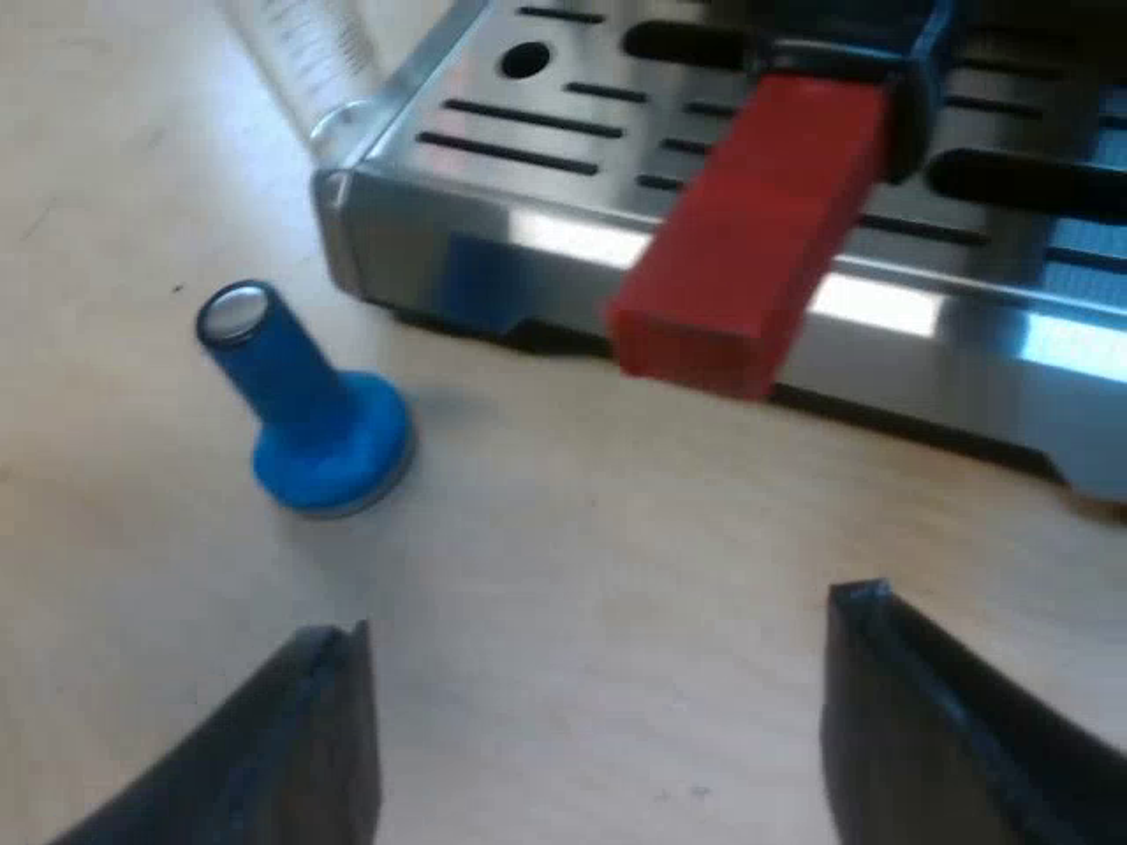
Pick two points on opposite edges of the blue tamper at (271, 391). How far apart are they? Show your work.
Real span ≈ 7.4 cm
Edges: (196, 330), (389, 488)
Apparent span = sqrt((389 - 196)^2 + (488 - 330)^2) = 249 px
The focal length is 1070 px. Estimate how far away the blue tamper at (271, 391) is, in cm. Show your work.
Distance = focal length * real span / apparent span = 1070 * 7.4 / 249 = 31.8 cm
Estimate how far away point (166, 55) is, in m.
0.517
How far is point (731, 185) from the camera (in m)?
0.151
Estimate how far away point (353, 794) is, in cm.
10.8
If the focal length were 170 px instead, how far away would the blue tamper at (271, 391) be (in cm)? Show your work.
Distance = focal length * real span / apparent span = 170 * 7.4 / 249 = 5.1 cm
